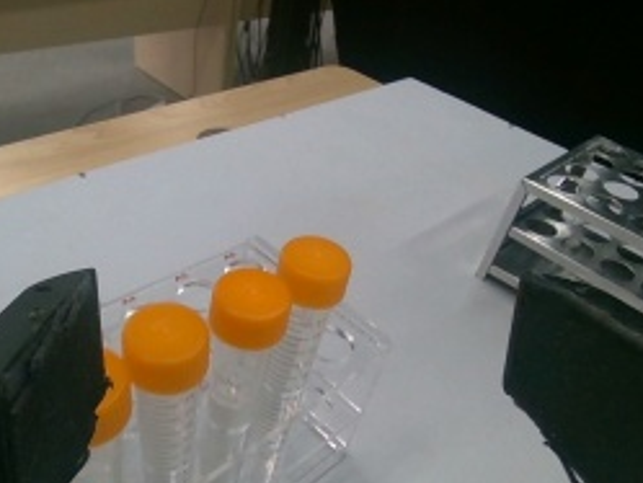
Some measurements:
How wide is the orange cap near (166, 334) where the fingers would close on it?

19 millimetres

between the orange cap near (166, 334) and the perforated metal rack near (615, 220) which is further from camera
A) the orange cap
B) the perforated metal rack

B

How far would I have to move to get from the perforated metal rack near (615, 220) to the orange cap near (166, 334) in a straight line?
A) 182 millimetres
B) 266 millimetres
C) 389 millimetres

B

